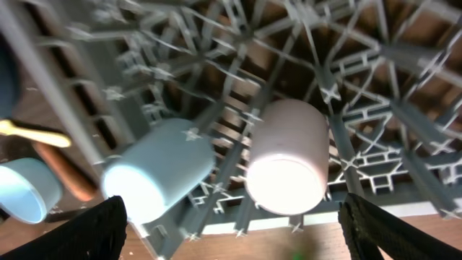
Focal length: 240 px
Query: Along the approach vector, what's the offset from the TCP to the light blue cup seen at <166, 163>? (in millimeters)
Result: ~89 millimeters
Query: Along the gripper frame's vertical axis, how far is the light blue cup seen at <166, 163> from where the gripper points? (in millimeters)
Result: 33 millimeters down
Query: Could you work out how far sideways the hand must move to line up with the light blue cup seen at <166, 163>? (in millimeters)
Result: 51 millimeters left
